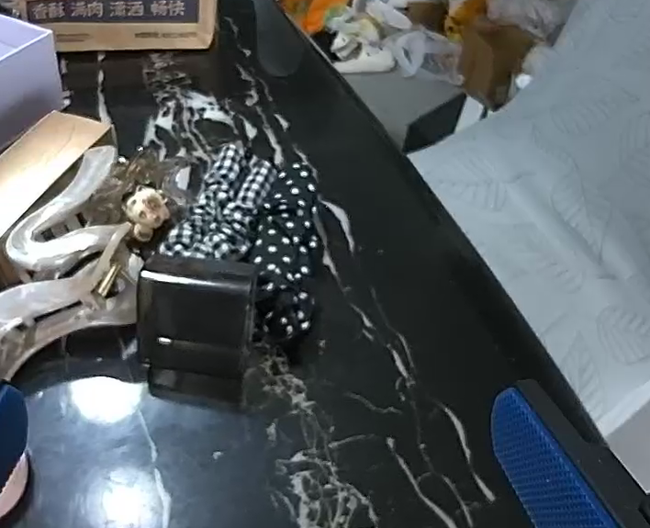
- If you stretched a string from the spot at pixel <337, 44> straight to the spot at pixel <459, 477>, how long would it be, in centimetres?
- ~186.0 cm
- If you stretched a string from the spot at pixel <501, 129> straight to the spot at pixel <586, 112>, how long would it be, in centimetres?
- ~14.0 cm
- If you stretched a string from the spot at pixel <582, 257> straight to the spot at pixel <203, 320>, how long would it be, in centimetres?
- ~60.6 cm
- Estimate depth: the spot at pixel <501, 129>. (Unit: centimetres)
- ~80.2 cm
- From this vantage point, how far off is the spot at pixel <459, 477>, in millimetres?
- ~212 mm
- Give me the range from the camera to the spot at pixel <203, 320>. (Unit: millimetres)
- ~208 mm
